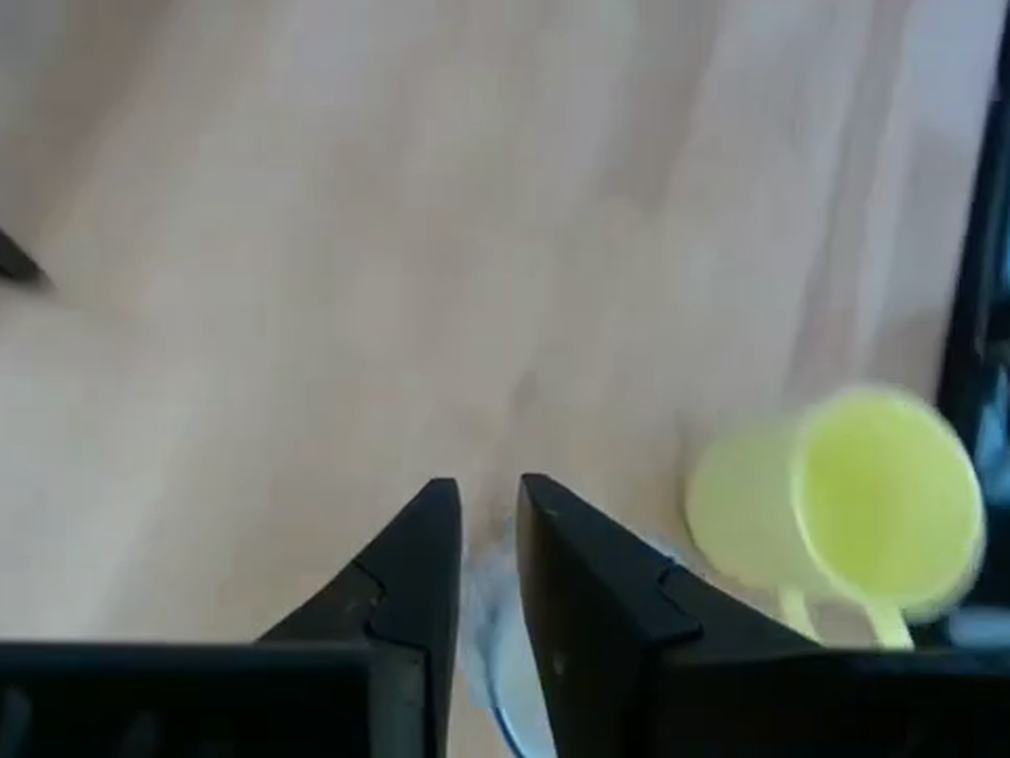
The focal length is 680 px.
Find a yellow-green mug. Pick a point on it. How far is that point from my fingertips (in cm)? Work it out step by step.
Where the fingertips would meet: at (471, 505), depth ≈ 11.0 cm
Yellow-green mug: at (834, 493), depth ≈ 32.0 cm
Forward = object depth − fingertip depth = 32.0 − 11.0 = 21.0 cm
Right of the fingertips ≈ 19.1 cm
Down from the fingertips ≈ 3.2 cm
Distance = √(forward² + right² + down²) = √(21.0² + 19.1² + 3.2²) = 28.6 cm
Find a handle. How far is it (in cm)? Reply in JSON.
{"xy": [886, 617], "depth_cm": 26.0}
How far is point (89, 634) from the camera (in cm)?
28.9
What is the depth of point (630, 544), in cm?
7.8
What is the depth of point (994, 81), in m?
0.439
